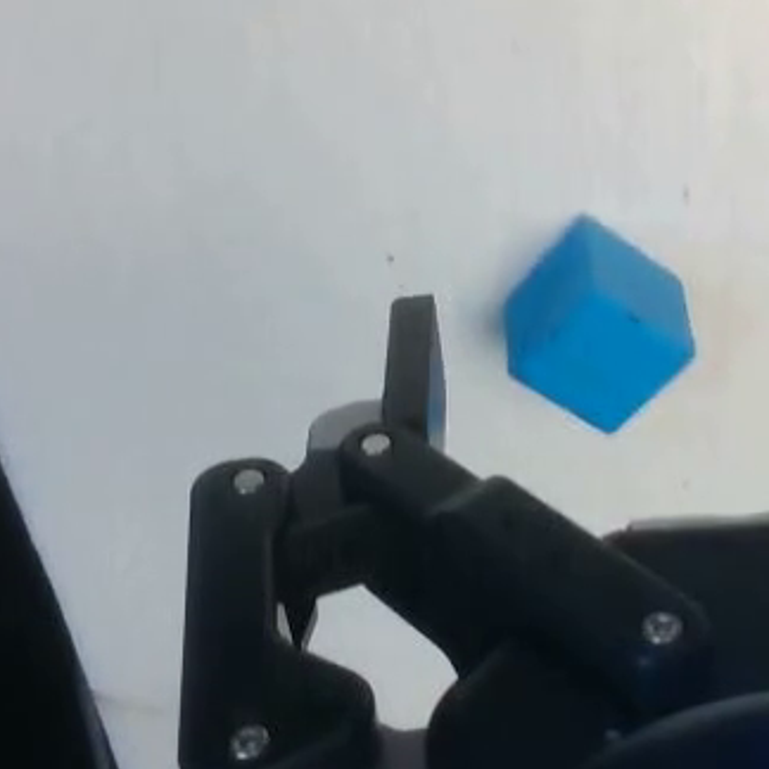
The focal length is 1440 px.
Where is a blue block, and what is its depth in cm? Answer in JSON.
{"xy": [596, 319], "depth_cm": 50.8}
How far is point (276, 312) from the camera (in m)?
0.569
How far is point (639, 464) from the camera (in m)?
0.622
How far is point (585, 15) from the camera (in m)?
0.485
